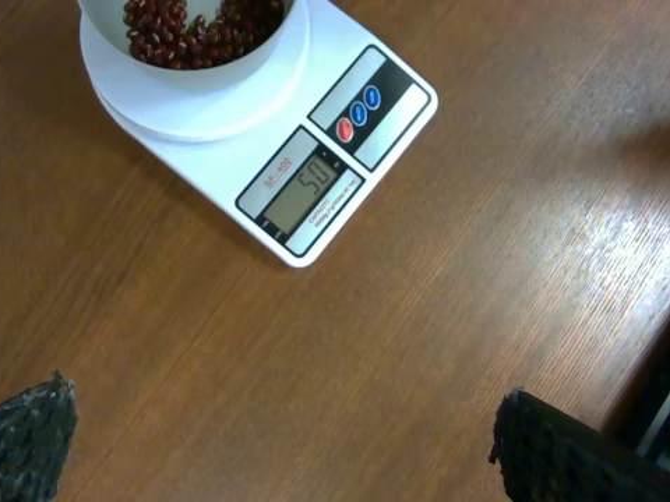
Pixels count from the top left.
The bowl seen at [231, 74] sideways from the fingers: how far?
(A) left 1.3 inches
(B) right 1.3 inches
A

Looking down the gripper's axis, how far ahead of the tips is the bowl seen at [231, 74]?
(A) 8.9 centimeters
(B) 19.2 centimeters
B

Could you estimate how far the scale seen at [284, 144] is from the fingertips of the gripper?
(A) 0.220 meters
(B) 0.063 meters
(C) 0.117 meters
A

